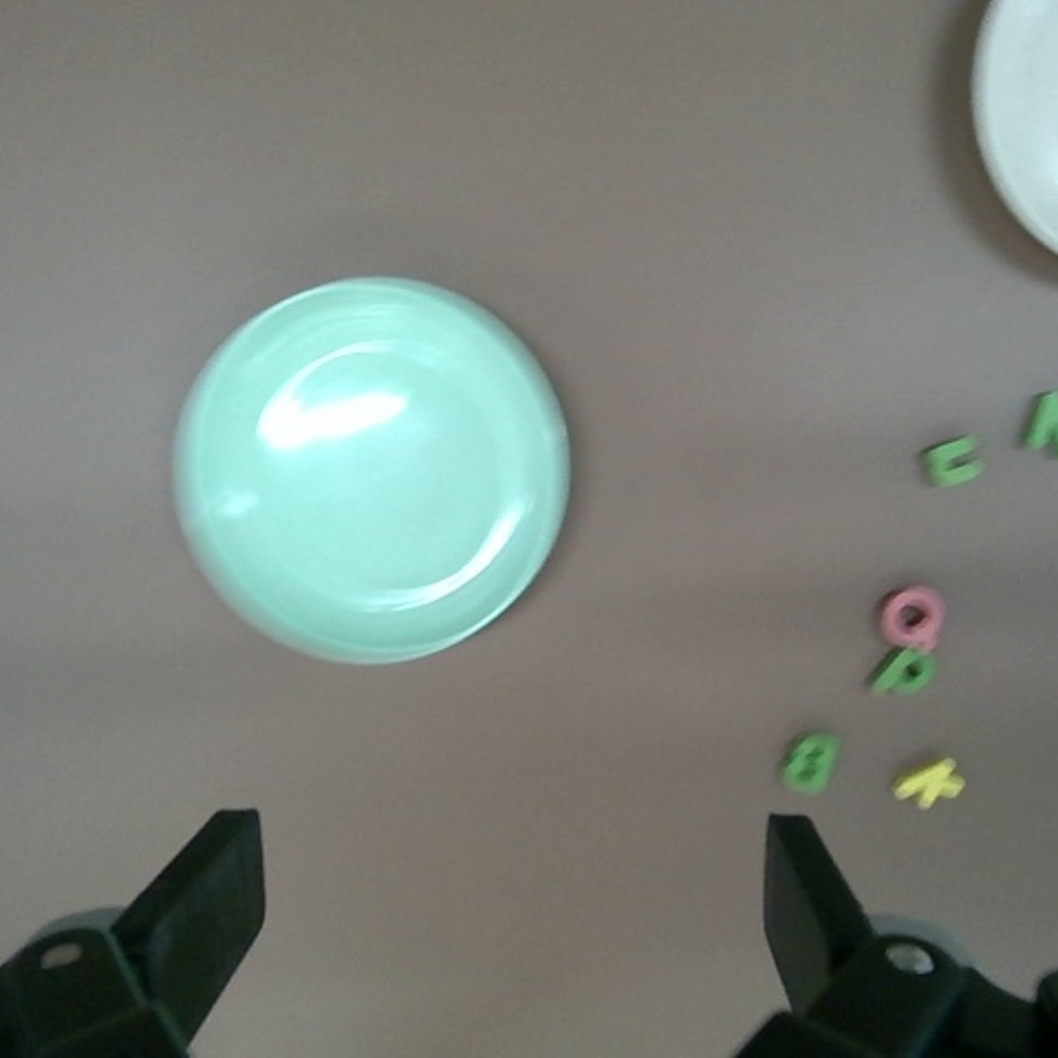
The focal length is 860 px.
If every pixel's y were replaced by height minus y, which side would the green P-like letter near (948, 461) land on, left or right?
Right

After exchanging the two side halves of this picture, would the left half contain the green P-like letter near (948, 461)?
Yes

